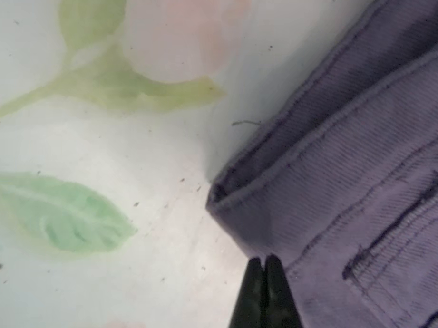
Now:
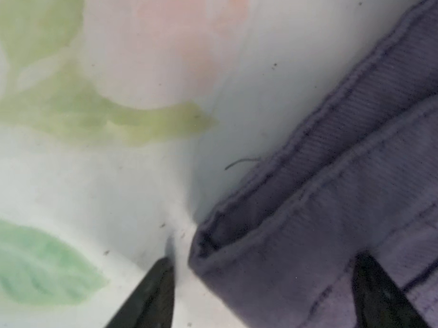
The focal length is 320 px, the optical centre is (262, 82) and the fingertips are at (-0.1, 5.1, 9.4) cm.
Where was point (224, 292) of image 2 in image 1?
[233, 229]
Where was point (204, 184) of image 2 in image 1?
[217, 144]
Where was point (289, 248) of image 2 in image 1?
[286, 190]
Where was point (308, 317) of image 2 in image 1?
[300, 257]
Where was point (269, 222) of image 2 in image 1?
[268, 172]
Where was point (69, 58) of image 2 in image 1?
[113, 43]
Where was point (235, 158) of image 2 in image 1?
[241, 119]
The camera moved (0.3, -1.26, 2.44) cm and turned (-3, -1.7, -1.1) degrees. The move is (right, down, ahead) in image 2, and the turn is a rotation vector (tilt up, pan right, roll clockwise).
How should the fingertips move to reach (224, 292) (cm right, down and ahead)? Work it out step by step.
Match in image 1: (233, 229)
Lens distortion: small
Corrected for the turn = (233, 229) rotated by (3, 1.7, 1.1) degrees = (240, 208)
Parallax in y = 208 − 292 = -84 px
Pixels from centre = 208 − 82 = 126 px
Depth = (focal length × move down − pixels from centre × move ahead) / parallax = (320 × (-1.26) − 126 × 2.44) / (-84) = (-403.2 − 307.44) / (-84) = -710.64 / (-84) = 8.5 cm
Right of the camera ≈ -1.0 cm
Down from the camera ≈ 5.2 cm
Offset = (right, down, depth) − fingertips = (-1.0, 5.2, 8.5) − (-0.1, 5.1, 9.4) = (-0.9, 0.1, -0.9) cm
Would closing now pinch that exact spot? yes
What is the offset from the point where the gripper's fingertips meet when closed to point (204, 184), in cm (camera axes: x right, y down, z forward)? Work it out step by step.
Match in image 1: (217, 144)
Lens distortion: small
Corrected for the turn = (217, 144) rotated by (3, 1.7, 1.1) degrees = (226, 126)
Parallax in y = 126 − 184 = -58 px
Pixels from centre = 126 − 82 = 44 px
Depth = (focal length × move down − pixels from centre × move ahead) / parallax = (320 × (-1.26) − 44 × 2.44) / (-58) = (-403.2 − 107.36) / (-58) = -510.56 / (-58) = 8.8 cm
Right of the camera ≈ -1.6 cm
Down from the camera ≈ 2.6 cm
Offset = (right, down, depth) − fingertips = (-1.6, 2.6, 8.8) − (-0.1, 5.1, 9.4) = (-1.5, -2.5, -0.6) cm
Would closing now pinch that exact spot? no
